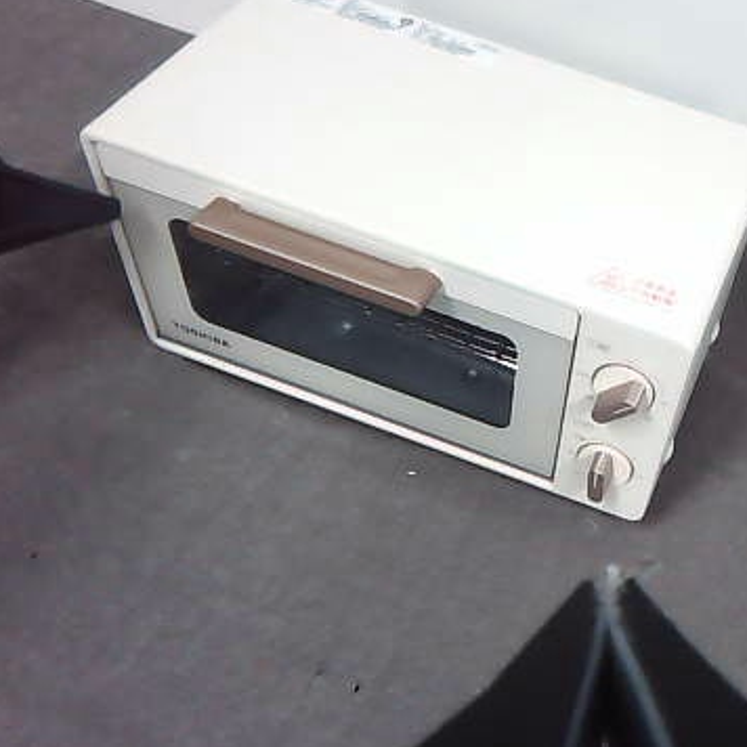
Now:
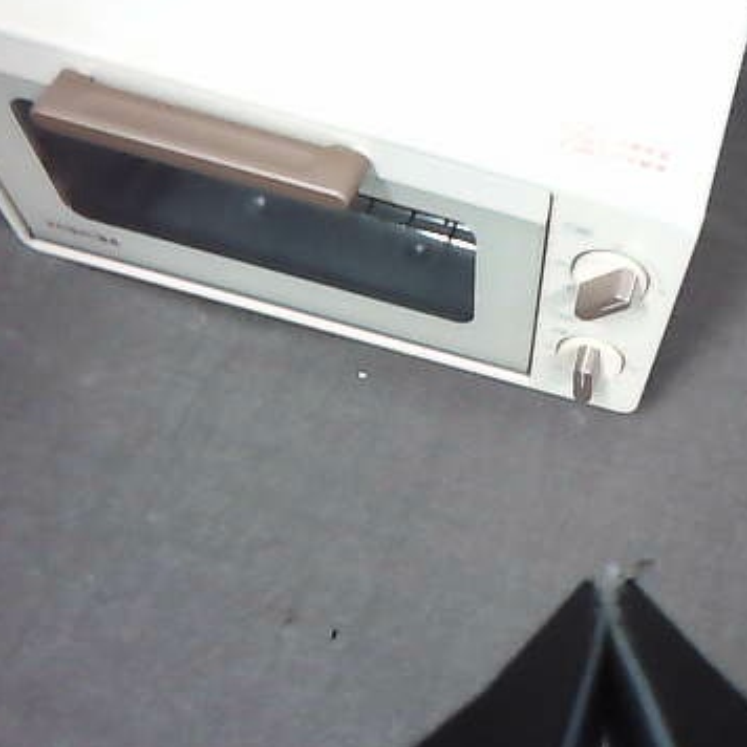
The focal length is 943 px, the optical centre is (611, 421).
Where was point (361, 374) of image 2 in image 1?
[411, 472]
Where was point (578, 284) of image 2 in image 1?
[596, 393]
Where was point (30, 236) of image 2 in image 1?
[158, 335]
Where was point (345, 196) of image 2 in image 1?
[417, 303]
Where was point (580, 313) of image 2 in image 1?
[595, 417]
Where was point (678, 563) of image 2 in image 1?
hidden
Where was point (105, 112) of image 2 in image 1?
[244, 231]
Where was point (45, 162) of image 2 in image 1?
[185, 275]
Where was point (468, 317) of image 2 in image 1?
[506, 424]
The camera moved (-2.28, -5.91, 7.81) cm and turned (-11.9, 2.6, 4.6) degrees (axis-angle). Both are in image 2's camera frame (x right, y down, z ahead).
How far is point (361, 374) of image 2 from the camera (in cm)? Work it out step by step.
Same point in image 1: (411, 472)
Lens distortion: small
With the camera's turn undone = (411, 472) rotated by (11.9, -2.6, -4.6) degrees = (361, 293)
Shift in y = 293 − 374 = -81 px
Pixels from centre = 293 − 421 = -128 px
Depth = (focal length × move down − pixels from centre × move ahead) / shift = (943 × (-5.91) − (-128) × 7.81) / (-81) = (-5573.13 − (-999.68)) / (-81) = -4573.45 / (-81) = 56.5 cm
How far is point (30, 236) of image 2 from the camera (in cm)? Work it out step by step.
Same point in image 1: (158, 335)
Lens distortion: small
With the camera's turn undone = (158, 335) rotated by (11.9, -2.6, -4.6) degrees = (71, 168)
Shift in y = 168 − 236 = -68 px
Pixels from centre = 168 − 421 = -253 px
Depth = (focal length × move down − pixels from centre × move ahead) / shift = (943 × (-5.91) − (-253) × 7.81) / (-68) = (-5573.13 − (-1975.93)) / (-68) = -3597.2 / (-68) = 52.9 cm
